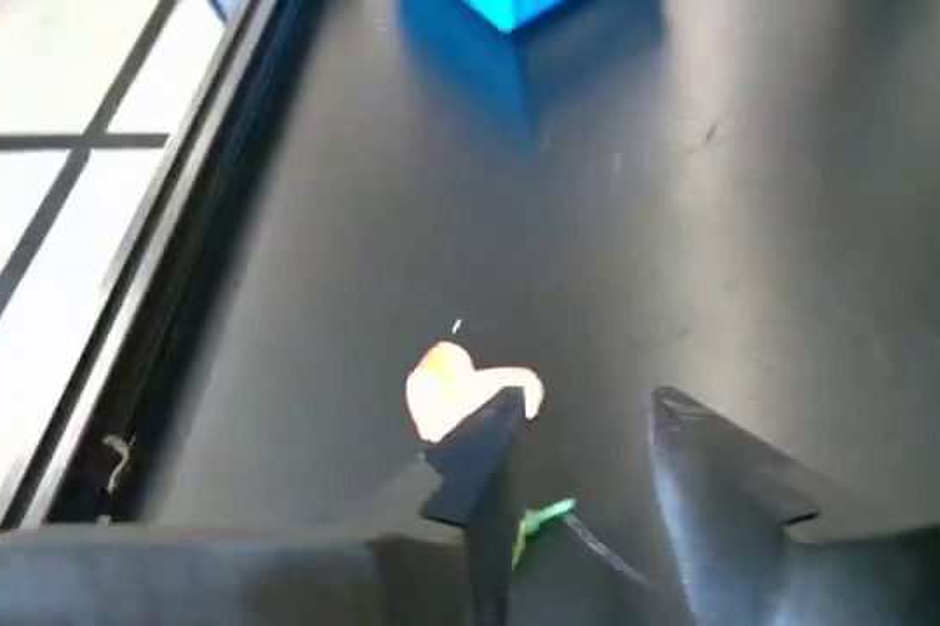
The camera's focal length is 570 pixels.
<question>To put the whitish-pink bulb @ [467, 386] at the small green pod @ [540, 519], which way in the frame must it move? Answer with up or down.</question>
<answer>down</answer>
<question>Is the gripper to the right or left of the whitish-pink bulb @ [467, 386] in the image?</question>
<answer>right</answer>
<question>Hey, if I nudge the gripper 3 cm forward, are the fingertips going to end up short of the whitish-pink bulb @ [467, 386]?</question>
<answer>Yes</answer>
<question>Horizontally in the frame, is the small green pod @ [540, 519] to the right or left of the hand?</question>
<answer>left</answer>
